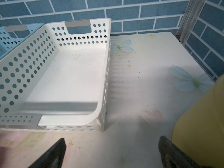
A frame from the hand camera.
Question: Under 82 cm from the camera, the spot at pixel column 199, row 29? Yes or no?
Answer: yes

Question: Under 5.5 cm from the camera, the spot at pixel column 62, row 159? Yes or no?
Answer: no

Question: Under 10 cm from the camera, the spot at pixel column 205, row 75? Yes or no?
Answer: no

